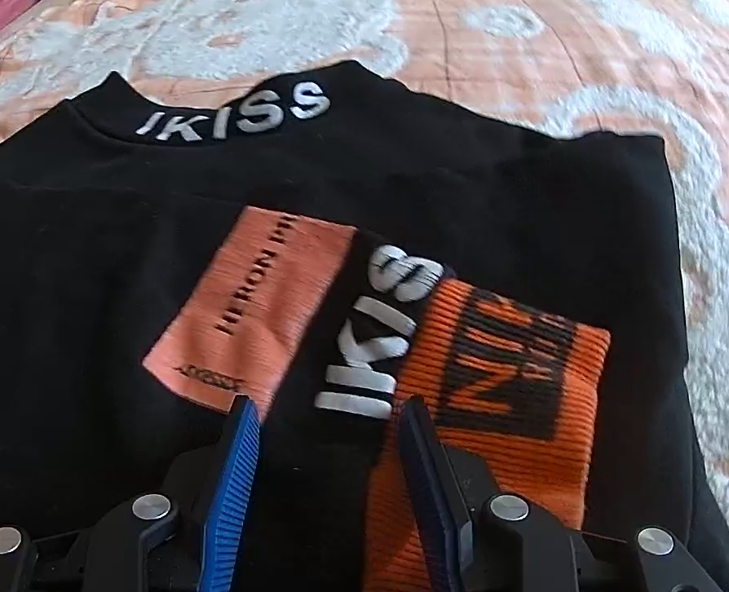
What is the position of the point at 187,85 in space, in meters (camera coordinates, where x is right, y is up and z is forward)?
(-0.104, 0.126, 0.267)

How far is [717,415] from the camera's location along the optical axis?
12.7cm

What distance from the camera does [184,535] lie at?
0.229 ft

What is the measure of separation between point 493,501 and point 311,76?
200mm

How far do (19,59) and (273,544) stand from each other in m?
0.48

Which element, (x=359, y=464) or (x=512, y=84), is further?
(x=512, y=84)

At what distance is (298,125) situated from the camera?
207 millimetres

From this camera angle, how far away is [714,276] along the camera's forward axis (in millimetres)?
161

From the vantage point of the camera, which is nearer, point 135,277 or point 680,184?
point 135,277

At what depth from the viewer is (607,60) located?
27.0cm

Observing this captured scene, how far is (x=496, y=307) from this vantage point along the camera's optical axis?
5.20 inches

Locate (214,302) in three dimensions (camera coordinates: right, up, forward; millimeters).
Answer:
(-45, -2, 148)

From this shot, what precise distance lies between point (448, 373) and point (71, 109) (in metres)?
0.23

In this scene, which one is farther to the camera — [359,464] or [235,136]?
[235,136]

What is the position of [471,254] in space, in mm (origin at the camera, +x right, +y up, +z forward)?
(35, 13, 160)

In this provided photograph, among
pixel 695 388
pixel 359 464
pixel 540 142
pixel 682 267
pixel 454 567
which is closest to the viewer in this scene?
pixel 454 567

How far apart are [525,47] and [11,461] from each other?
33.6cm

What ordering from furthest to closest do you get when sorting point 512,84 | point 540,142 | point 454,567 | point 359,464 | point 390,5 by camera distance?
point 390,5
point 512,84
point 540,142
point 359,464
point 454,567

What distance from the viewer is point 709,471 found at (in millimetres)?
117

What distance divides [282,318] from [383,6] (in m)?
0.29

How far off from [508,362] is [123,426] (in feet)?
0.33

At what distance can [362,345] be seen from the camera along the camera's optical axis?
0.439 feet

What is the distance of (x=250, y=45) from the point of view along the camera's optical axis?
0.983 feet
